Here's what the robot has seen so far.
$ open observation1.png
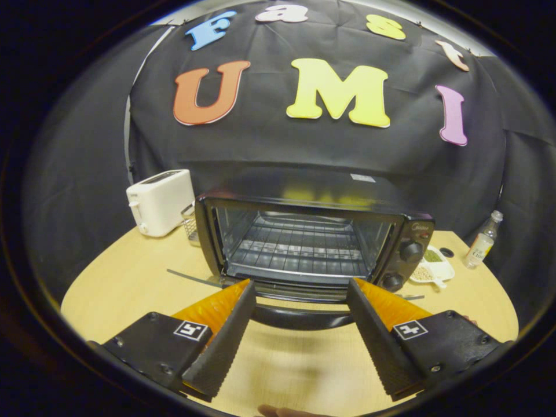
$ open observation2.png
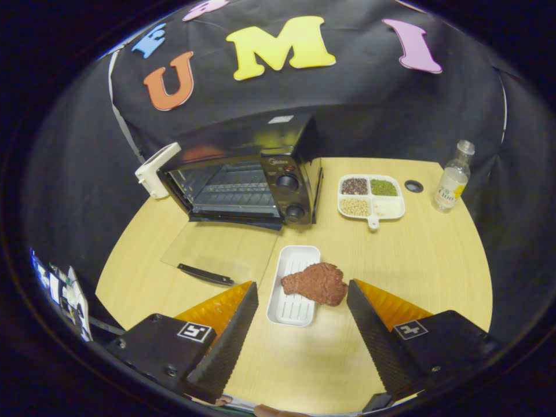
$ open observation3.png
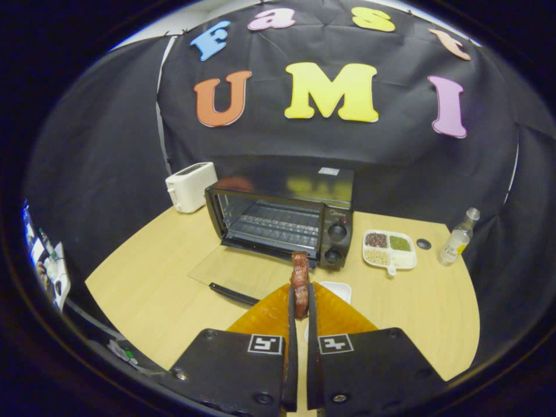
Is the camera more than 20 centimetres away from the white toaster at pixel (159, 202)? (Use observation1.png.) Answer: Yep.
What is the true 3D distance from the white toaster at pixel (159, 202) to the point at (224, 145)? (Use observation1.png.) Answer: My estimate is 31.4 centimetres.
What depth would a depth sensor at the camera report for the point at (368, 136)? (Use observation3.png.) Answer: It's roughly 57.6 centimetres from the lens.
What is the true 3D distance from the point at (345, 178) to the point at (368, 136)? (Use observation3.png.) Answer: 30.7 centimetres or so.
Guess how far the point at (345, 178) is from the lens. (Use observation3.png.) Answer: It's 43.5 centimetres away.
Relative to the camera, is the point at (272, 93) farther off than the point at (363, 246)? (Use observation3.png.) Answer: Yep.
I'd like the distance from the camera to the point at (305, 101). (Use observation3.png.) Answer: Around 59.4 centimetres.
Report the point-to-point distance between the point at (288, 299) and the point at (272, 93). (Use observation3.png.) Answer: The distance is about 78.9 centimetres.
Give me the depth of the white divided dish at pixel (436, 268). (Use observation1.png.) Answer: Roughly 29.6 centimetres from the viewpoint.
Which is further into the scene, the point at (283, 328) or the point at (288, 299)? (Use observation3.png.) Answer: The point at (288, 299) is further.
